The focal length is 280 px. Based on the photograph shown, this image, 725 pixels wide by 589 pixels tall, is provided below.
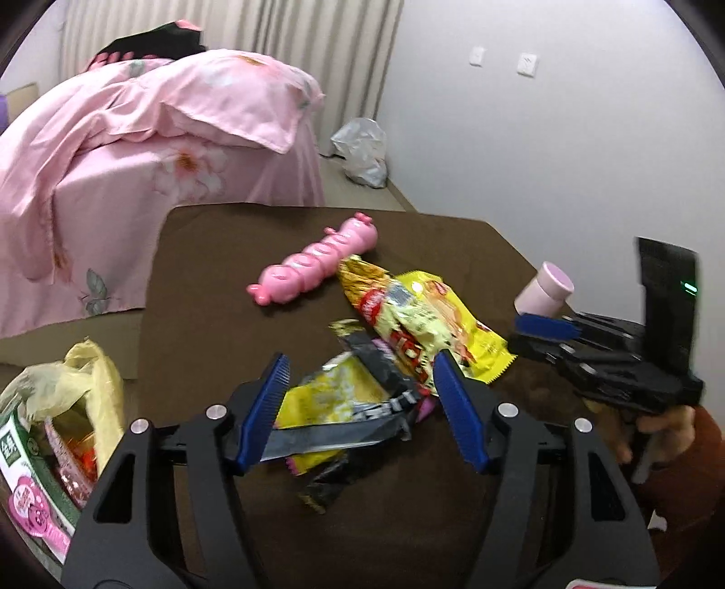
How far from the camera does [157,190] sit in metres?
0.27

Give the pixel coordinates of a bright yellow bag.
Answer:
(458, 326)

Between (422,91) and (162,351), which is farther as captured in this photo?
(422,91)

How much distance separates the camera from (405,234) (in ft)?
1.15

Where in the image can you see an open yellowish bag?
[81,385]

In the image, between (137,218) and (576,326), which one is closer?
(576,326)

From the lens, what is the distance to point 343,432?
0.13m

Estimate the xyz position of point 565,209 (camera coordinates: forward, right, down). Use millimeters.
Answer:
(627, 604, -235)

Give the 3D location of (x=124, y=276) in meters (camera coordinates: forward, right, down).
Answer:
(0.328, -0.376, -0.020)

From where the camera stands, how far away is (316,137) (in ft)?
6.12

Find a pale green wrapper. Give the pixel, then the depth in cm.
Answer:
[389, 308], 19.3 cm

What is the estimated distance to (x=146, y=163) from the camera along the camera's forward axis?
0.804 feet

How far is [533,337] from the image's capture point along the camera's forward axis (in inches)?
6.72

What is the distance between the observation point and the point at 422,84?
122.8cm

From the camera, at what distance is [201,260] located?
0.22m

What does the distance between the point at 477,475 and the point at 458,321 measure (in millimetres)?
131

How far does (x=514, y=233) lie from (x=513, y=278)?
60.2cm

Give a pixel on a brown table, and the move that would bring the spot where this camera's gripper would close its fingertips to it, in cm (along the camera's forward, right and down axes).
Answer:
(195, 281), offset (6.9, -13.4, -4.1)

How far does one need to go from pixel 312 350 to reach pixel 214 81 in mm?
312

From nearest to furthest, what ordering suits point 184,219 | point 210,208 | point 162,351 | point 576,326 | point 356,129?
1. point 162,351
2. point 576,326
3. point 184,219
4. point 210,208
5. point 356,129

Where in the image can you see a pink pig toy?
[316,267]

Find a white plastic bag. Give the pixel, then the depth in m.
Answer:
(362, 150), 1.528 m

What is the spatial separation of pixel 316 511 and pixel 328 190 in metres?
1.59
